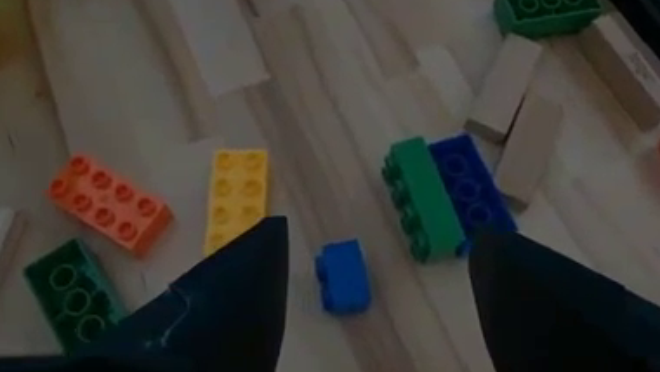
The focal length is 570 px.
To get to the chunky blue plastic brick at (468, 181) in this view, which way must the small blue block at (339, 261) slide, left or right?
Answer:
right
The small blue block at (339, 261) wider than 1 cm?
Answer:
yes
